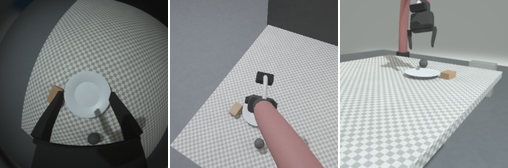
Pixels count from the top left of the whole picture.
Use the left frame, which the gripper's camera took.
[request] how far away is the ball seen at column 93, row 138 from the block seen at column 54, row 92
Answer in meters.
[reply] 0.190m
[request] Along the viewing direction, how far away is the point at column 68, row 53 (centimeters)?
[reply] 26.2cm
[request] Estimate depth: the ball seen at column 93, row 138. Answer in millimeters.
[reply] 188mm
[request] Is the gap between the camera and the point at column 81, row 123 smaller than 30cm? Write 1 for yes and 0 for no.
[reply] 1
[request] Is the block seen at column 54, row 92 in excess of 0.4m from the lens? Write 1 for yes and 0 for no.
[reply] 0
